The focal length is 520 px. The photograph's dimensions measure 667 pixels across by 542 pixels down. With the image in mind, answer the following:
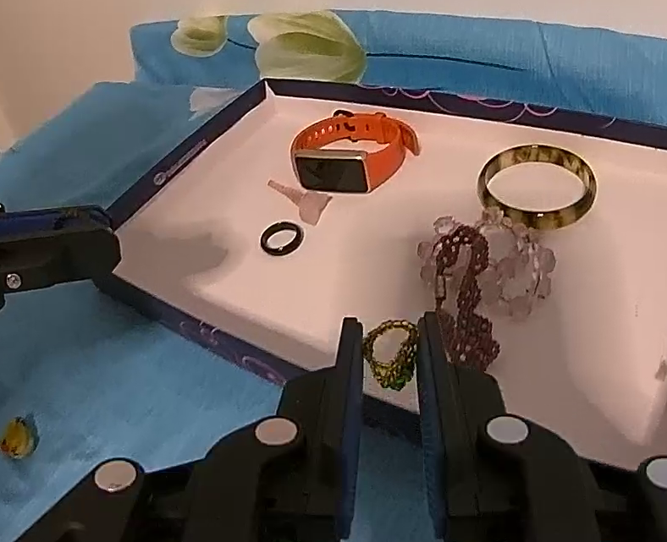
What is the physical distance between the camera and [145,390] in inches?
8.80

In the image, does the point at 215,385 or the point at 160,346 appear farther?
the point at 160,346

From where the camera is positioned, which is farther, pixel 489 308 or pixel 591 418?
pixel 489 308

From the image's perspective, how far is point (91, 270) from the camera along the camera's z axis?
0.544 ft

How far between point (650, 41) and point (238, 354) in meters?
0.300

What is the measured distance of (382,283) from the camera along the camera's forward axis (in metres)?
0.235

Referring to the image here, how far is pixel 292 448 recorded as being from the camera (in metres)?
0.080

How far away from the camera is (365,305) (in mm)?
228

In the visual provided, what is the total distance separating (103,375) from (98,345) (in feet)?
0.070

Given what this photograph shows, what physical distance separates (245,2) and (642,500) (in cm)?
48.9

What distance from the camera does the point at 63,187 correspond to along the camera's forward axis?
0.370 m

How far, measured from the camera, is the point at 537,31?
0.973 ft

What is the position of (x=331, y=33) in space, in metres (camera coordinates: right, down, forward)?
(-0.004, -0.189, 0.385)

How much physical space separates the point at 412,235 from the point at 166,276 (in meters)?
0.133

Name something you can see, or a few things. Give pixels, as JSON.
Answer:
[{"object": "green beaded ring", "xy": [392, 354]}]

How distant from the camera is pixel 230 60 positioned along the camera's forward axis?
461 mm

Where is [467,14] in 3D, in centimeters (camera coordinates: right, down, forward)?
(9.4, -18.2, 32.9)

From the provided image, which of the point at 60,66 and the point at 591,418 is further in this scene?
the point at 60,66
